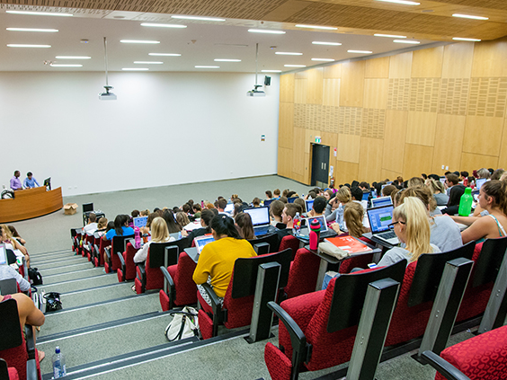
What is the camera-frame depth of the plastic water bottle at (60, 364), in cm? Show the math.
Edge pixels: (57, 346), (57, 378)
Physical size across the view ≈ 27.4 cm
Size in pixels = 378 - 346 = 32 px
Focal length ≈ 380 px
Depth = focal length × physical size / size in pixels = 380 × 27.4 / 32 = 325.4 cm
